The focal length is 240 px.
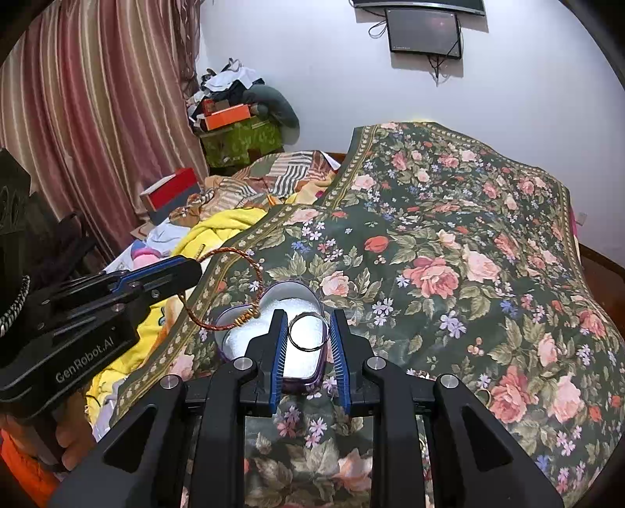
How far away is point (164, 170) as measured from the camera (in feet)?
4.744

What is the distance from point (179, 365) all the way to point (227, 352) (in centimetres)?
10.2

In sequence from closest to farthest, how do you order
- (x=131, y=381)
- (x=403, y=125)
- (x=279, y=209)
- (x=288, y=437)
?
(x=288, y=437) → (x=131, y=381) → (x=279, y=209) → (x=403, y=125)

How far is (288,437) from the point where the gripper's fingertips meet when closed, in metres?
0.108

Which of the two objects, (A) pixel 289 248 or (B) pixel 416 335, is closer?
(B) pixel 416 335

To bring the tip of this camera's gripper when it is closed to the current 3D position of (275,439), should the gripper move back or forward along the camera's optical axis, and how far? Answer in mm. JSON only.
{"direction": "forward", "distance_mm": 20}

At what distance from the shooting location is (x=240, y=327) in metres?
0.208

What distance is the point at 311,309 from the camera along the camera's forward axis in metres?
0.213

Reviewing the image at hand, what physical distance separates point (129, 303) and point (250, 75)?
168.2 centimetres

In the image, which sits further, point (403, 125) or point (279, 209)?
point (403, 125)

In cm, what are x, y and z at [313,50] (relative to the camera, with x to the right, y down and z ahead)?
(5.9, -131.4, 110.8)

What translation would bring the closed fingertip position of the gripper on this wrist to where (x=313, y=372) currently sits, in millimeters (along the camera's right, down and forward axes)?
(6, 48, 36)

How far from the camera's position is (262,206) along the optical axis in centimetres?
78.0

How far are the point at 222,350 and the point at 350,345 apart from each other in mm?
134

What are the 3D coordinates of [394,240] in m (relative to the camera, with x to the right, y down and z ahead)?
(0.105, -0.022, 0.268)

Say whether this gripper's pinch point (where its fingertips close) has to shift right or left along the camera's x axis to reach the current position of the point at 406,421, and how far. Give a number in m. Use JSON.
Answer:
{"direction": "right", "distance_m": 0.027}

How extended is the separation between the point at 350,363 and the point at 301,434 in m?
0.126

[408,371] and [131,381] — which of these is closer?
[408,371]

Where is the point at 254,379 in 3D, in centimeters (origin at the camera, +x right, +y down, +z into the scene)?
(-1.7, 4.0, 7.3)

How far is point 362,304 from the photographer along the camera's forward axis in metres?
0.242

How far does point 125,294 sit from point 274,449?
0.502ft

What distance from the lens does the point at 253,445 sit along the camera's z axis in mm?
144

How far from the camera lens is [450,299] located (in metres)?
0.203

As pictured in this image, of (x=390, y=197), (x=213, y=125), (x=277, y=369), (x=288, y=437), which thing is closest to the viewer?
(x=277, y=369)

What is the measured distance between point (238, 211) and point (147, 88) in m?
1.573

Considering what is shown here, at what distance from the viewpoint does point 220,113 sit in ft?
3.979

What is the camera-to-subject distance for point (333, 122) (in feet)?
4.671
